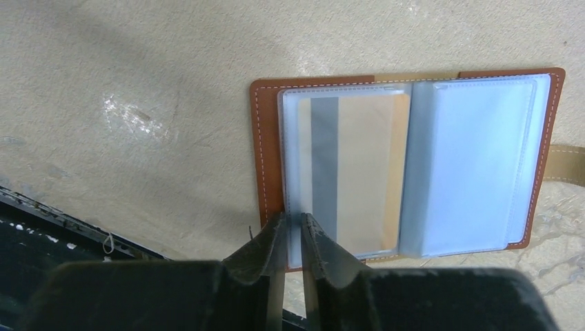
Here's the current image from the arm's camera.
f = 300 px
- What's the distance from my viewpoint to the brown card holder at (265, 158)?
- Depth: 147 mm.
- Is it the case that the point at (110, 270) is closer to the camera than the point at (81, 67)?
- Yep
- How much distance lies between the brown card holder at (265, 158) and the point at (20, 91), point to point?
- I'd say 109 mm.
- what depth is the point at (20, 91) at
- Close to 127 mm.
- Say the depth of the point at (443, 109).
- That's 144 mm.
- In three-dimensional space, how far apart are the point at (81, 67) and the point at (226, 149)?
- Close to 70 mm.
